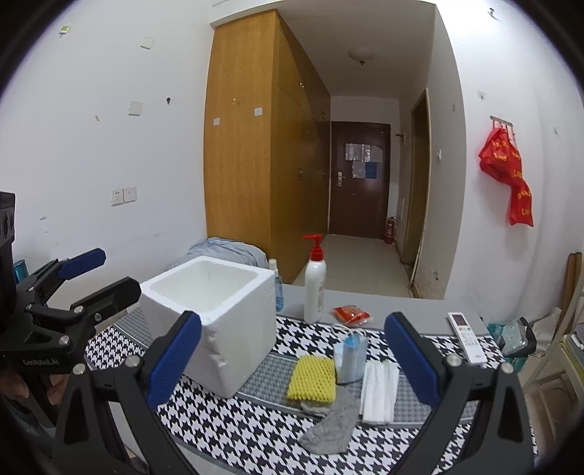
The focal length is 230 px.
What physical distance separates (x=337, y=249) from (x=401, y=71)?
2.718 m

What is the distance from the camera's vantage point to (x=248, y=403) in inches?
11.11

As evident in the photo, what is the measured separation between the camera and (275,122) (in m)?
1.411

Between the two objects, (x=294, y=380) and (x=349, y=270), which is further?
(x=349, y=270)

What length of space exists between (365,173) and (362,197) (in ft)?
1.359

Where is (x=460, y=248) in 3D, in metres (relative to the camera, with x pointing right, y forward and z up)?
(1.040, 1.098, 0.004)

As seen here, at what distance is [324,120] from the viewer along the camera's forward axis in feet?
9.812

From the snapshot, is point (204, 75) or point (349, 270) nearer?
point (204, 75)

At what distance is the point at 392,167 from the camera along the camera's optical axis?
3.346m

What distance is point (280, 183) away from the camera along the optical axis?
1678 millimetres

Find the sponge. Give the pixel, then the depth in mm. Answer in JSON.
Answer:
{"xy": [312, 378], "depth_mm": 306}

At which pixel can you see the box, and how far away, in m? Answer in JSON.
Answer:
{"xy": [215, 314], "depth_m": 0.252}

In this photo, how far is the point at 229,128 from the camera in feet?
4.749

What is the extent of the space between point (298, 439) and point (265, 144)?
154.7 centimetres

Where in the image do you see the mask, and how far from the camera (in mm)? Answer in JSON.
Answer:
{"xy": [350, 356], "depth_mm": 299}

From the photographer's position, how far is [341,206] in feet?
12.598

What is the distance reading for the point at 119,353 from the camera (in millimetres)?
331

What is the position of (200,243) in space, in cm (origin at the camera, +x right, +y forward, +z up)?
(-73.4, 168.6, 4.0)

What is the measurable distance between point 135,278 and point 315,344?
123.1cm

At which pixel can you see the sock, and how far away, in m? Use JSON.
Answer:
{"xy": [330, 428], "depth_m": 0.231}

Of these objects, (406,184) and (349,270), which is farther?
(406,184)
